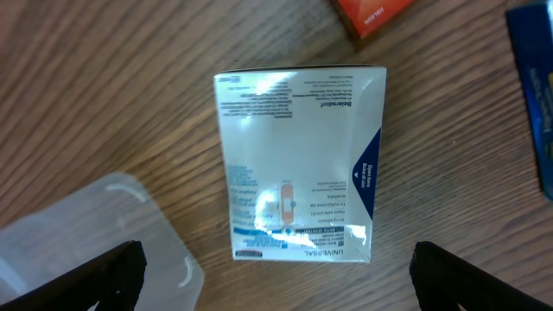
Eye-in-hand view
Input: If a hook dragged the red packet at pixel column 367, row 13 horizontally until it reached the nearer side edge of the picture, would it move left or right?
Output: Right
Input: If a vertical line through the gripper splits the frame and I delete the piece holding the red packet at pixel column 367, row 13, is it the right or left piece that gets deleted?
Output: Right
